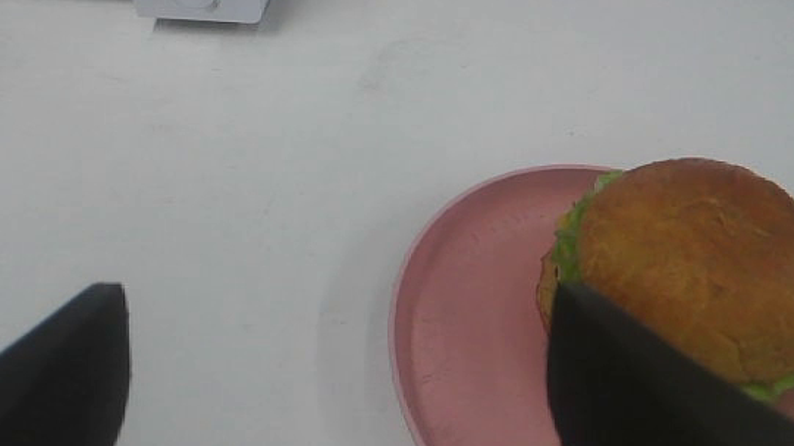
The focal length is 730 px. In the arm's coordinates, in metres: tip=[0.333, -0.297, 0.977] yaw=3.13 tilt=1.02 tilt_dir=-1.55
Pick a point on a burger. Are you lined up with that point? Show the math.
Burger: at (687, 260)
Going straight down, the gripper lands: below the image
Error right in the image ≈ 0.133 m
Error up in the image ≈ 0.091 m
Image right, in the arm's axes = (cos(yaw), sin(yaw)) = (cos(3.13), sin(3.13)) = (-1.000, 0.012)
Image up, in the arm's axes = (-sin(yaw), cos(yaw)) = (-0.012, -1.000)
Move = error right × image right + error up × image up = 0.133 × (-1.000, 0.012) + 0.091 × (-0.012, -1.000) = (-0.134, -0.089) m
New position = tip + move = (0.333, -0.297) + (-0.134, -0.089) = (0.199, -0.386) m
Distance to move = √((-0.134)² + (-0.089)²) = 0.161 m
Lined up (within 0.02 m)? 0.161 ≥ 0.02, so no
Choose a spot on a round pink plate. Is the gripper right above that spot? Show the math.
Round pink plate: at (473, 363)
Going straight down, the gripper lands: below the image
Error right in the image ≈ 0.062 m
Error up in the image ≈ 0.089 m
Image right, in the arm's axes = (cos(yaw), sin(yaw)) = (cos(3.13), sin(3.13)) = (-1.000, 0.012)
Image up, in the arm's axes = (-sin(yaw), cos(yaw)) = (-0.012, -1.000)
Move = error right × image right + error up × image up = 0.062 × (-1.000, 0.012) + 0.089 × (-0.012, -1.000) = (-0.063, -0.088) m
New position = tip + move = (0.333, -0.297) + (-0.063, -0.088) = (0.270, -0.385) m
Distance to move = √((-0.063)² + (-0.088)²) = 0.108 m
Lined up (within 0.02 m)? 0.108 ≥ 0.02, so no
